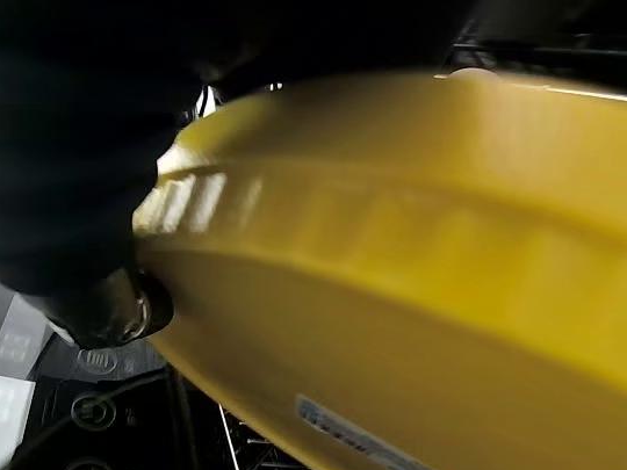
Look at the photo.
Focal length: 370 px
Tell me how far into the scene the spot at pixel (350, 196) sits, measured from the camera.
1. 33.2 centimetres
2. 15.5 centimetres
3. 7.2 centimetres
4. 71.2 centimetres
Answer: 3
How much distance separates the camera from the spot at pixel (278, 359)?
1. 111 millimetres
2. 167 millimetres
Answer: 1
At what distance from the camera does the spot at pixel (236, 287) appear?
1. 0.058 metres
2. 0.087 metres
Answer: 2
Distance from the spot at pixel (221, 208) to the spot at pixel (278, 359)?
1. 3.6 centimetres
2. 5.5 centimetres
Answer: 2
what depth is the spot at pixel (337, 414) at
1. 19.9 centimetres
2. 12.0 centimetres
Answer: 2
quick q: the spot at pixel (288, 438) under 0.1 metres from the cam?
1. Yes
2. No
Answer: 2
